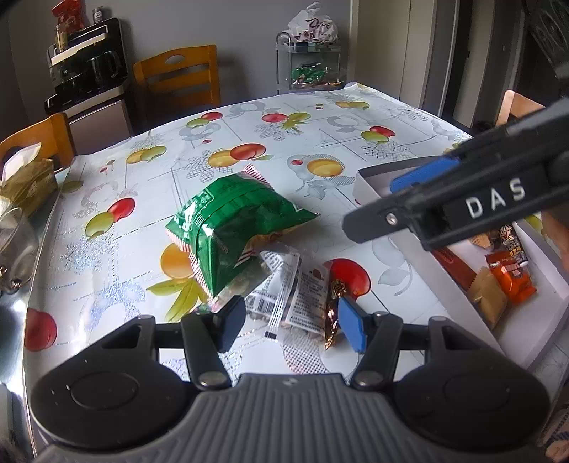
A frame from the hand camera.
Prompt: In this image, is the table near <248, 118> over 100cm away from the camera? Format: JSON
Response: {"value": false}

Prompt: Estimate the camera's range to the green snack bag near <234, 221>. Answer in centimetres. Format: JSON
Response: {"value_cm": 22.3}

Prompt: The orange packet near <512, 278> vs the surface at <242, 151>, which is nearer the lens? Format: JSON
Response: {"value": "orange packet near <512, 278>"}

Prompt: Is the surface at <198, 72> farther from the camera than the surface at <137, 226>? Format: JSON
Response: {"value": true}

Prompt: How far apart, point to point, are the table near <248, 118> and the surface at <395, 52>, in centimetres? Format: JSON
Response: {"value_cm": 216.6}

